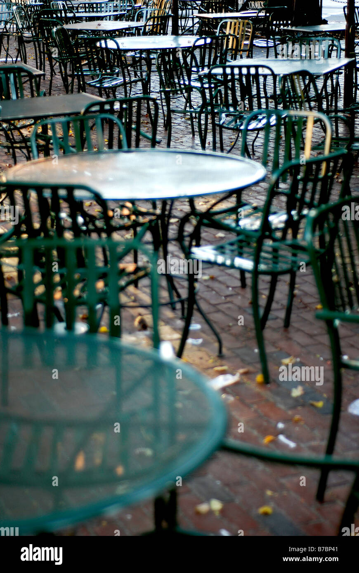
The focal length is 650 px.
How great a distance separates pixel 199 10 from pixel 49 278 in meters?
15.4

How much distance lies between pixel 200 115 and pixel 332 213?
465 cm

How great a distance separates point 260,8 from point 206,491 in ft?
48.1

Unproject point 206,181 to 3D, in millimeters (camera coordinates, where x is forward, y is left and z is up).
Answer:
(3350, -137, 542)

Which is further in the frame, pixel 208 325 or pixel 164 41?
pixel 164 41

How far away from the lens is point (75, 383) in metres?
1.66

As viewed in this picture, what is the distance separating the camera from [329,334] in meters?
2.32

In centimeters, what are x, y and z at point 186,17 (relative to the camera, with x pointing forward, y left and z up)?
(1388, -15, 576)

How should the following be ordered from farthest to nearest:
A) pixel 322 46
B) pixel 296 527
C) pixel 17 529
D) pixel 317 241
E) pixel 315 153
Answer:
pixel 322 46
pixel 315 153
pixel 317 241
pixel 296 527
pixel 17 529

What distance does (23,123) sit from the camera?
21.9ft

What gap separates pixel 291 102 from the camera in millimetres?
6316

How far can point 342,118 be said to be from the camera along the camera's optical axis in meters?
4.74

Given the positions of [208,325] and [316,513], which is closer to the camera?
[316,513]

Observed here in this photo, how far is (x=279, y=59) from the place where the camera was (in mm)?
7734

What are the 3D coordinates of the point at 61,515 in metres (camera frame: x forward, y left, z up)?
(1.26, 0.23, -0.45)

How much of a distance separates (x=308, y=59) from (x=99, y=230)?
527 centimetres

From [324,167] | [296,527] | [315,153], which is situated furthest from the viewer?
[315,153]

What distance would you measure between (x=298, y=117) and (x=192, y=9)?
11.9 metres

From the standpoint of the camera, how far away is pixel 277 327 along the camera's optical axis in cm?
394

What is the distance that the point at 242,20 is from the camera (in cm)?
963

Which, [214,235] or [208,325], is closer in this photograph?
[208,325]

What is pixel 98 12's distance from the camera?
45.0 ft

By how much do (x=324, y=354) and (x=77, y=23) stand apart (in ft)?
32.6
